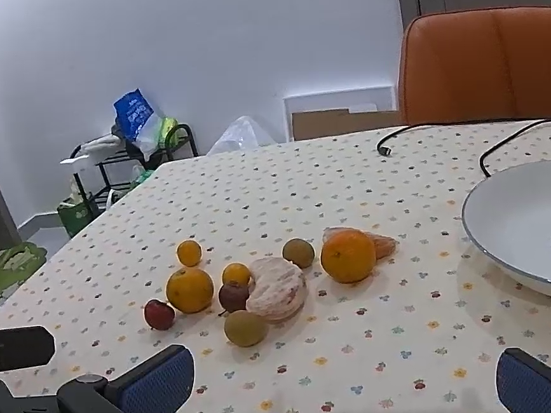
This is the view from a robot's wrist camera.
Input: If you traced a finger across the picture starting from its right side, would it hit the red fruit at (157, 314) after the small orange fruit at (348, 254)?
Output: yes
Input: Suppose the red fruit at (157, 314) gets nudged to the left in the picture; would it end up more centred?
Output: no
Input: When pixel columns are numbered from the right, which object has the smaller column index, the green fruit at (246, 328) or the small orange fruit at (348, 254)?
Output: the small orange fruit
